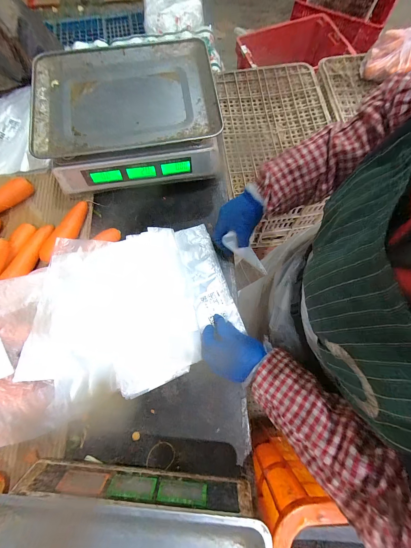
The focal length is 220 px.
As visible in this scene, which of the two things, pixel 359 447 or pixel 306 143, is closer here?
pixel 359 447

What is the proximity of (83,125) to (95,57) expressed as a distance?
0.134 metres

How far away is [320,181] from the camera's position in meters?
0.324

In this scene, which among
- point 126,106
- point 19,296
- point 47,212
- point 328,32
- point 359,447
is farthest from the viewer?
point 328,32

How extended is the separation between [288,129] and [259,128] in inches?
4.06

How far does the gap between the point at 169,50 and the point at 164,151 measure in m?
0.199

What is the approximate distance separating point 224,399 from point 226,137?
31.18 inches

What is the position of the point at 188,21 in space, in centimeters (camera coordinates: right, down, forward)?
(-7.7, -117.8, 104.7)

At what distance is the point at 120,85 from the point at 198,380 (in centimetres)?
54.9

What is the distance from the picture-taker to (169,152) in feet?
1.361

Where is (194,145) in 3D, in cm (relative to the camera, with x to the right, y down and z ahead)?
(-1.9, -23.5, 41.1)

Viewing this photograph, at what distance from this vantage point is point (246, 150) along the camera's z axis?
0.776 metres

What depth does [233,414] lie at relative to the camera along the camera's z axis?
0.369 metres

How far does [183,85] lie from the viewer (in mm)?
416

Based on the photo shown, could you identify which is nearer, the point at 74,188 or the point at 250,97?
the point at 74,188

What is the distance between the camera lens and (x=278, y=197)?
0.332m

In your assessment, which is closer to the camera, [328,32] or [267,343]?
[267,343]

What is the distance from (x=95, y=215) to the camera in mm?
460

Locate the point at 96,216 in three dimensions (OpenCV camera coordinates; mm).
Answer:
(-223, -117, 459)

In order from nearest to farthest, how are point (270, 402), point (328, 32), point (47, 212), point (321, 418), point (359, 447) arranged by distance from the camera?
point (359, 447) < point (321, 418) < point (270, 402) < point (47, 212) < point (328, 32)

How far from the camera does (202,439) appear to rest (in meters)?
0.362

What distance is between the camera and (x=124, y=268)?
405mm

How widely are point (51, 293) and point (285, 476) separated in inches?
18.48
